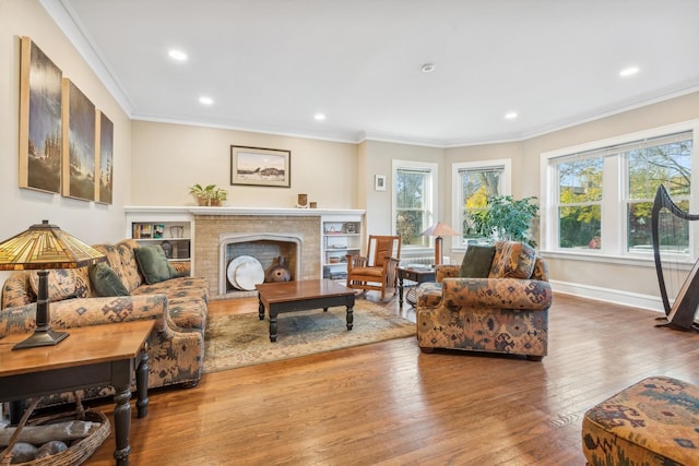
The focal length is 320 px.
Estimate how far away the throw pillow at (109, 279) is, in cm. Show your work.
Edge pixels: (92, 288), (127, 288)
Real size ≈ 24.5 cm
Apparent size = 127 - 92 = 35 px
Depth = focal length × real size / apparent size = 320 × 24.5 / 35 = 224.0 cm
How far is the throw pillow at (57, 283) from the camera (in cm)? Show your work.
Edge pixels: (30, 287), (87, 283)
Real size ≈ 37.1 cm
Apparent size = √((87 - 30)² + (287 - 283)²) = 57 px
Depth = focal length × real size / apparent size = 320 × 37.1 / 57 = 208.3 cm
